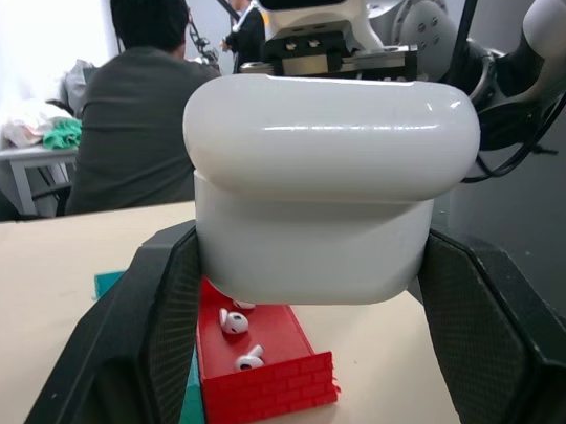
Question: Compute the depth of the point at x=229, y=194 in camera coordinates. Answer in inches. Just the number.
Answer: 3.3

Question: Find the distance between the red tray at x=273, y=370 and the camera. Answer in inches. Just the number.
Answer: 9.5

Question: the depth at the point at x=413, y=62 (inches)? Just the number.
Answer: 7.5

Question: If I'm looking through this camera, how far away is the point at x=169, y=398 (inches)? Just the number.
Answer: 2.7

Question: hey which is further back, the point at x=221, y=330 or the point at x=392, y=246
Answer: point at x=221, y=330

